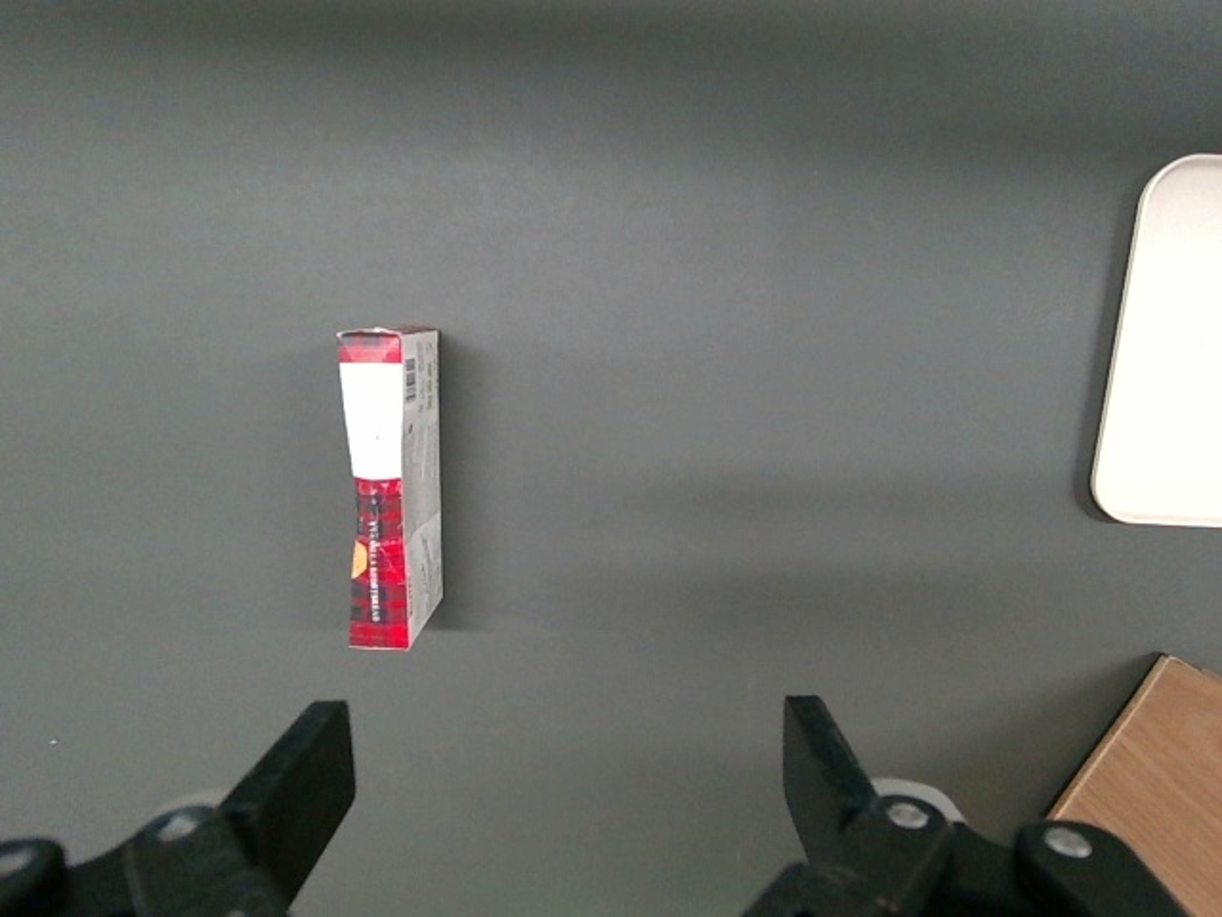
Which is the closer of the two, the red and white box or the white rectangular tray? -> the red and white box
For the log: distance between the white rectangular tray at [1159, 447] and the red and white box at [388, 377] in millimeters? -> 555 mm
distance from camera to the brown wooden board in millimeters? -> 552 mm
